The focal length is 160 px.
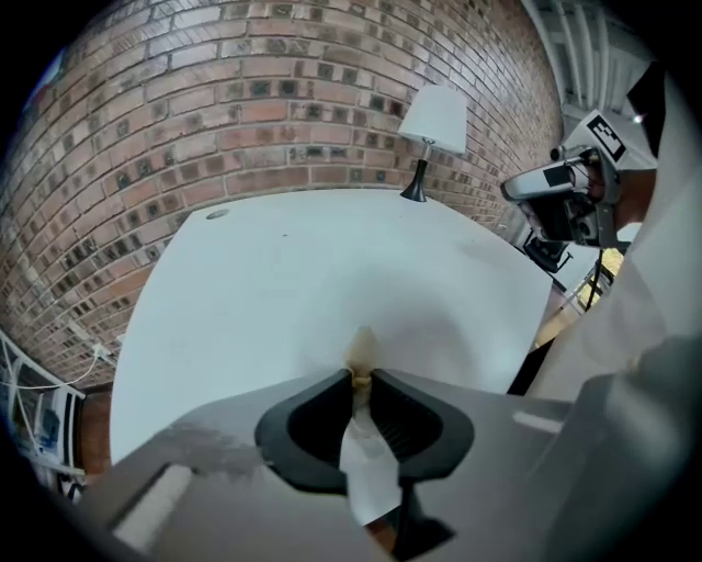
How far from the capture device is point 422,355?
5.20 inches

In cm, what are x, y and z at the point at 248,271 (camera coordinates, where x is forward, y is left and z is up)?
(18.2, 13.3, 1.8)

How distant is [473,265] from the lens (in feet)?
0.832

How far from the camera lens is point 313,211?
1.100ft

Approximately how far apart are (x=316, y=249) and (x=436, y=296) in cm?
17.0

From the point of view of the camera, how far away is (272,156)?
1.141 ft

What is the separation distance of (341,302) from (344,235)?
5.66 inches

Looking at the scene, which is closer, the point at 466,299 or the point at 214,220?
the point at 466,299

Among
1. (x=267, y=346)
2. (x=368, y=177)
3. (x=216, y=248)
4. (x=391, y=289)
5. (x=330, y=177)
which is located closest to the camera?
(x=267, y=346)

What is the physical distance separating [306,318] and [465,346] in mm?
156

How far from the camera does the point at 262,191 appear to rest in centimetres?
39.8

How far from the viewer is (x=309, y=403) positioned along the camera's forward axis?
6.3 centimetres

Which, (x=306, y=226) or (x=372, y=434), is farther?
(x=306, y=226)

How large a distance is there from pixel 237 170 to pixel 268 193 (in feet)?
0.350

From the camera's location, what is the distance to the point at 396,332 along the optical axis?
0.147 m

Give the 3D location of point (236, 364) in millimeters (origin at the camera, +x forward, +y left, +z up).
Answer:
(107, 95, -62)

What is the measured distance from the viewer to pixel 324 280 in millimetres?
185

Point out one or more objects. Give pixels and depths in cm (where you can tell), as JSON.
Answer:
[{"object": "yellowish tissue", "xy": [361, 352], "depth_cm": 11.6}, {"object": "table", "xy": [275, 276], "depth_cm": 18.2}, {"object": "white-shaded lamp", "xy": [436, 122]}]
